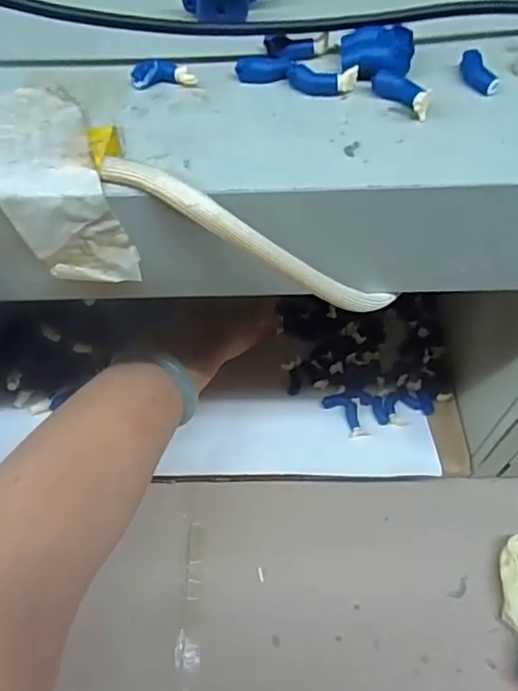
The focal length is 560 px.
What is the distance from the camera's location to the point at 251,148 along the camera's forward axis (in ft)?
0.750

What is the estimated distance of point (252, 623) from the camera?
0.376 metres

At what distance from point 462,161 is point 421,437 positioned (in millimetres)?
261

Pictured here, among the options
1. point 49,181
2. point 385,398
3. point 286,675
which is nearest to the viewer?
point 49,181

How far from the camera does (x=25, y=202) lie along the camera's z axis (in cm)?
21.1

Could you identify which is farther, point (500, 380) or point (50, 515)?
point (500, 380)

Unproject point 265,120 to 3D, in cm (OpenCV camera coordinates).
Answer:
(0.2, -9.4, 24.0)

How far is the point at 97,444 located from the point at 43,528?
5.3cm

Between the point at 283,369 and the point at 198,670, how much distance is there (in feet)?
0.763

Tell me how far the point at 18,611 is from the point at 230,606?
7.37 inches

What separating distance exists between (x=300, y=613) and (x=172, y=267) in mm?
270

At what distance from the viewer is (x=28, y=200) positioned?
0.688ft

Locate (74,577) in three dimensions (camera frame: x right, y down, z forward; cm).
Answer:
(-9.1, 11.4, 26.5)

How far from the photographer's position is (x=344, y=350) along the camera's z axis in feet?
1.578

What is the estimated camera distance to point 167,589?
37.5 centimetres

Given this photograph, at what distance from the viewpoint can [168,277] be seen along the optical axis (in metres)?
0.239

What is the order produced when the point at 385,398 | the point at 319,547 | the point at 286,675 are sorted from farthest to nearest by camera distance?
the point at 385,398, the point at 319,547, the point at 286,675

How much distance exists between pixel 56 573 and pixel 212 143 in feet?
0.665

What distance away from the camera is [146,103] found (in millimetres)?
246

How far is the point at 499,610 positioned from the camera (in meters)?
0.383

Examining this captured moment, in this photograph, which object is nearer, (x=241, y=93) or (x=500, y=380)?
(x=241, y=93)

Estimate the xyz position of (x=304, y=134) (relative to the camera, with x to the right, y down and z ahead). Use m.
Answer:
(0.018, -0.086, 0.235)

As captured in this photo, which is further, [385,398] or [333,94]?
[385,398]
